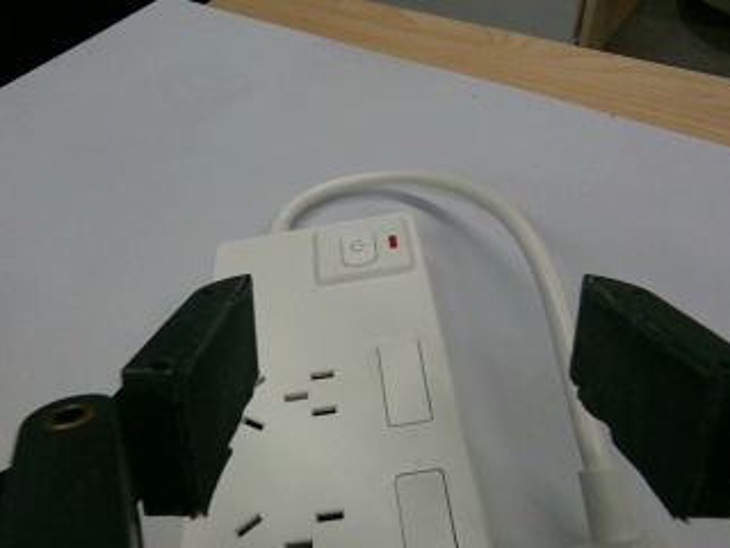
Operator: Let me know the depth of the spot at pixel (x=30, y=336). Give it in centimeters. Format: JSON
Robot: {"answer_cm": 22.3}
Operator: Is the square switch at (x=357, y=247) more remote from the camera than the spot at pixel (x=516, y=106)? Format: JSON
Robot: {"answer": false}
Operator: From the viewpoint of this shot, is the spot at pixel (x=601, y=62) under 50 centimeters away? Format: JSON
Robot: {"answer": true}
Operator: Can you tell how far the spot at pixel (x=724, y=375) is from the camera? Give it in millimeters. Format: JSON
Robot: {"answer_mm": 65}
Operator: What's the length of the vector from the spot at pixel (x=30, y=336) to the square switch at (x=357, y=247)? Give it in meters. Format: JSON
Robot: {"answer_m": 0.156}
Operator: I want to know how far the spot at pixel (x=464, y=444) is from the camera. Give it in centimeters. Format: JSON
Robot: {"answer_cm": 14.2}
